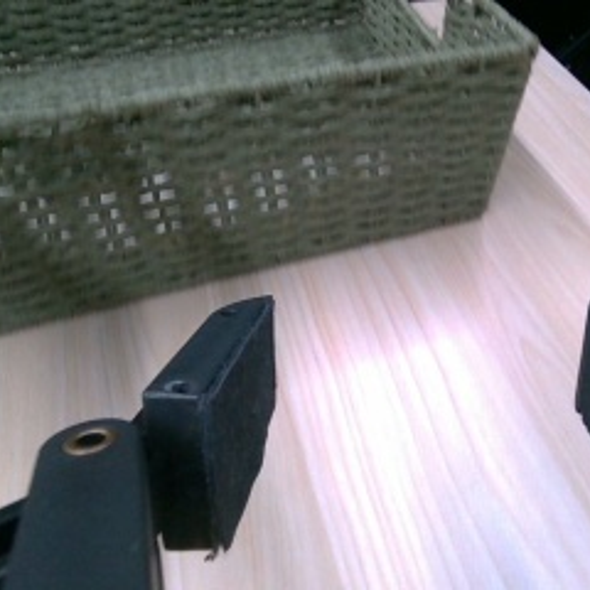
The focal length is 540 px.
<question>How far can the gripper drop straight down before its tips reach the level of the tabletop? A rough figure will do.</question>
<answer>~0.15 metres.</answer>
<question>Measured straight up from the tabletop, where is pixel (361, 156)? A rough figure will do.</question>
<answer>~0.07 metres.</answer>
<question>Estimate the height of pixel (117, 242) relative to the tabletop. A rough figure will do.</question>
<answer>~0.05 metres.</answer>
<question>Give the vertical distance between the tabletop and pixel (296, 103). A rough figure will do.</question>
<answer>~0.11 metres.</answer>
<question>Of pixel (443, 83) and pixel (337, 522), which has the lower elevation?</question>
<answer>Pixel (337, 522).</answer>
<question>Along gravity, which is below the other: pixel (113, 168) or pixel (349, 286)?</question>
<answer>Pixel (349, 286).</answer>
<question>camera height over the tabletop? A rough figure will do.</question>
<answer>~0.24 metres.</answer>
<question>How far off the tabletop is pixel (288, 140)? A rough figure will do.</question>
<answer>~0.09 metres.</answer>
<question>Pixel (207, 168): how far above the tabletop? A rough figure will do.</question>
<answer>~0.08 metres.</answer>
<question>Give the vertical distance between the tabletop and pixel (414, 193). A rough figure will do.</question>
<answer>~0.03 metres.</answer>
